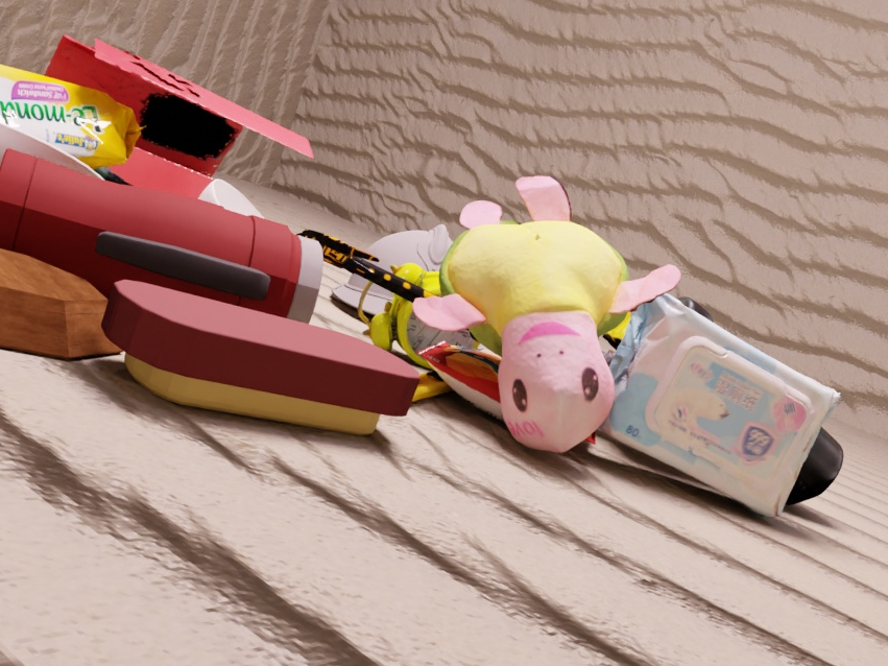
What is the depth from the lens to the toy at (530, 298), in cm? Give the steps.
Opposite edges: (441, 264), (614, 390)
Actual span across the line of sight ≈ 15.5 cm
Span in pixels = sqrt((614 - 441)^2 + (390 - 264)^2) = 214 px
Focal length ≈ 960 px
Depth = focal length * actual span / span in pixels = 960 * 15.5 / 214 = 69.5 cm
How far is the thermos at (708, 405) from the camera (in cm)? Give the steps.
Opposite edges: (615, 353), (841, 467)
Actual span across the line of sight ≈ 21.4 cm
Span in pixels = sqrt((841 - 615)^2 + (467 - 353)^2) = 253 px
Depth = focal length * actual span / span in pixels = 960 * 21.4 / 253 = 81.2 cm
